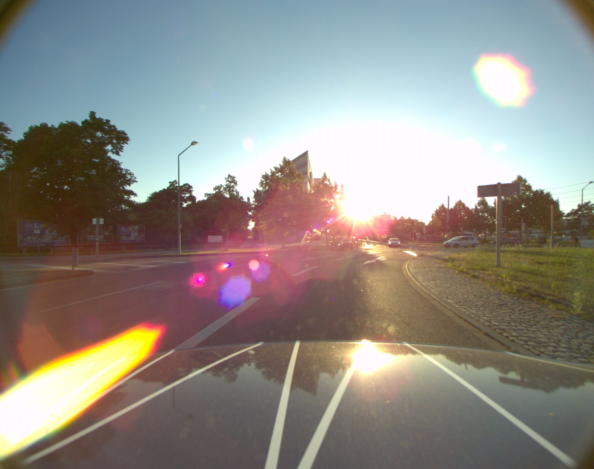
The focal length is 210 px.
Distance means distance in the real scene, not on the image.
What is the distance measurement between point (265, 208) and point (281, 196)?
2708 mm

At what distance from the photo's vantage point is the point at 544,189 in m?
44.0

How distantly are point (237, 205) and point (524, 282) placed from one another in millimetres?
21515

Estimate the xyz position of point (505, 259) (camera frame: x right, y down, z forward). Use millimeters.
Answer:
(10985, 1185, 11033)

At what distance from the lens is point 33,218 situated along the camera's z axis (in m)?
21.3

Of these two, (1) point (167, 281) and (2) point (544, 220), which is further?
(2) point (544, 220)

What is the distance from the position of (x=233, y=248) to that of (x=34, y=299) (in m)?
24.7

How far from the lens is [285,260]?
1484cm

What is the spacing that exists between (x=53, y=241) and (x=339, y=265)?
29.9m

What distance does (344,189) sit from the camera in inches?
1382

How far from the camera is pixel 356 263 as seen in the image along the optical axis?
41.2 feet

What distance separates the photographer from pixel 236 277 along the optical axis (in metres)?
8.59

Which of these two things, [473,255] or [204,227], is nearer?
[473,255]

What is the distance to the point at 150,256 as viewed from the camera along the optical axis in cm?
1832

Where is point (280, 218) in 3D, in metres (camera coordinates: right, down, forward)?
(-2.17, -2.28, 26.18)

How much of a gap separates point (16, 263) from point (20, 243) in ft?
25.7

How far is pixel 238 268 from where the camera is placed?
11.3m

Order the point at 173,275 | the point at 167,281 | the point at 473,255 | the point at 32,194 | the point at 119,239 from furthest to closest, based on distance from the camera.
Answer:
the point at 119,239 > the point at 32,194 > the point at 473,255 > the point at 173,275 > the point at 167,281

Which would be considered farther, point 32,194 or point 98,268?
point 32,194

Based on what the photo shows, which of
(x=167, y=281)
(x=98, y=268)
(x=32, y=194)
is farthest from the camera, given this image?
(x=32, y=194)

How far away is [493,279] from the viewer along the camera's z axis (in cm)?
646

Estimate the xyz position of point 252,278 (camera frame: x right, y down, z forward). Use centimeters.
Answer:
(-183, 167, 837)

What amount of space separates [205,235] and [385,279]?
49.3 meters
